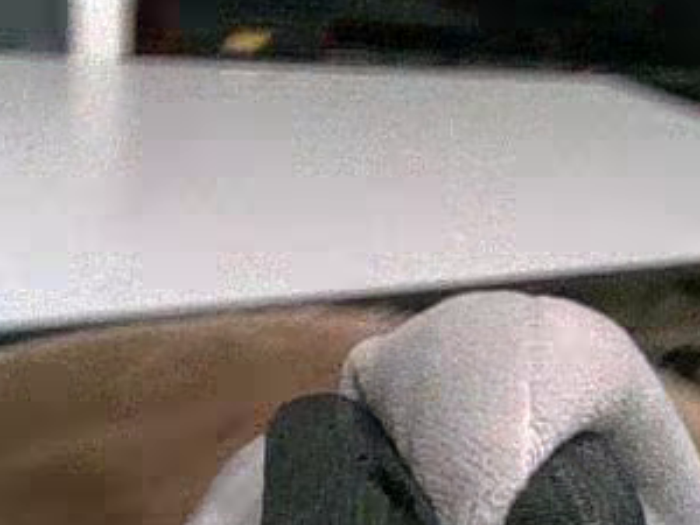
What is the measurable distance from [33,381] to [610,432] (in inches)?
16.74

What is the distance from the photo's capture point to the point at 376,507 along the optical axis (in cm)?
6.5

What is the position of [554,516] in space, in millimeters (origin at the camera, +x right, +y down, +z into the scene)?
(14, 18, 64)

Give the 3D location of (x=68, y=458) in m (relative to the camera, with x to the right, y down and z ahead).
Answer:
(-0.131, 0.092, 0.437)

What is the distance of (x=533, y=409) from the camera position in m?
0.07

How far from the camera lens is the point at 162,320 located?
21.04 inches

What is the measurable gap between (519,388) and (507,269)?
24.46 inches

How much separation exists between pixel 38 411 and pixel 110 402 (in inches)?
1.34

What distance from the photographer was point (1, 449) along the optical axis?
429mm

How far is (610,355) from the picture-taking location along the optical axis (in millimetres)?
85

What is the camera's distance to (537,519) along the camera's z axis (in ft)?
0.21

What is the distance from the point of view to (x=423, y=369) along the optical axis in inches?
3.21

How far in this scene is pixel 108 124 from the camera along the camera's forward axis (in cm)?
87.4

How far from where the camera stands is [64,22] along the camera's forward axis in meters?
1.10

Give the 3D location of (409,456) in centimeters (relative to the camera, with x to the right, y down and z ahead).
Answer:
(0.5, 1.5, 7.3)
